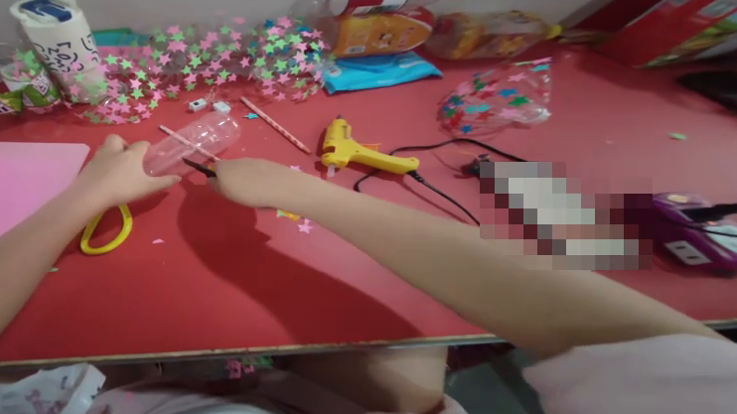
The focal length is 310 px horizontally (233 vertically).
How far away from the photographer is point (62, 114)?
0.332 meters

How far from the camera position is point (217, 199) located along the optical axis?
0.358 metres

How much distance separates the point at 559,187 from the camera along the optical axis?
20.37 inches

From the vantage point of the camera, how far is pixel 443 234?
25.5 centimetres

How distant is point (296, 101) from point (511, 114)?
259mm

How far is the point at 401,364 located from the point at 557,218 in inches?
11.00

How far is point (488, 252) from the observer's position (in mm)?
254

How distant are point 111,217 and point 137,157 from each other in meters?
0.101

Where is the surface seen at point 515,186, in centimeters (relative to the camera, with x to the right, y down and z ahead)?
(15.5, -3.7, 52.7)

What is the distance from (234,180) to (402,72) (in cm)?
44.1

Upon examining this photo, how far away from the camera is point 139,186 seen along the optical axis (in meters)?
0.259

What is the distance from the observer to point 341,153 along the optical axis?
0.441 m

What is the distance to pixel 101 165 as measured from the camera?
23.8 centimetres

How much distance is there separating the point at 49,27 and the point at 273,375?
0.671 meters

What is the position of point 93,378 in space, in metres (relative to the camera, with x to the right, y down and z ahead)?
(-0.198, 0.189, 0.202)

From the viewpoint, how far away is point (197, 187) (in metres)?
0.352

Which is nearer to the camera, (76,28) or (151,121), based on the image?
(76,28)

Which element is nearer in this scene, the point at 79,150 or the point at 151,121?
the point at 79,150

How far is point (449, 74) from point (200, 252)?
57.2cm

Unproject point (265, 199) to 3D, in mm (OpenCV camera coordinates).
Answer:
(-79, -7, 277)
